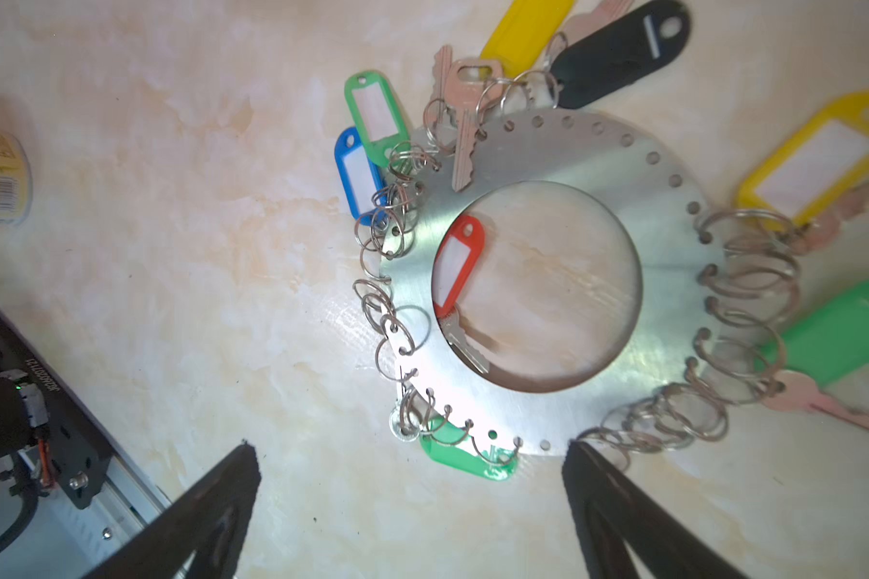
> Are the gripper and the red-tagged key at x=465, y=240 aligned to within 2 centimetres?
No
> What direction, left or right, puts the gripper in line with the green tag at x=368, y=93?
left
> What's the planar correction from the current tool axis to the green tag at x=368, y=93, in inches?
0.7 left and 3.6 up
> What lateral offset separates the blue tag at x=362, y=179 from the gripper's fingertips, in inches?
0.9 left
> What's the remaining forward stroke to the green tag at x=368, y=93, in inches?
4.6
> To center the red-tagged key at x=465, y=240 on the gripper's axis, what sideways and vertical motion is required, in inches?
1.1 right and 1.3 up
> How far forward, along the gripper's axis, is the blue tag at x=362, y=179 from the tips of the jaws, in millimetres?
106
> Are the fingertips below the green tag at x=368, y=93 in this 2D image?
Yes
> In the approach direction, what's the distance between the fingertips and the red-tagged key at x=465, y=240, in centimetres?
8.0
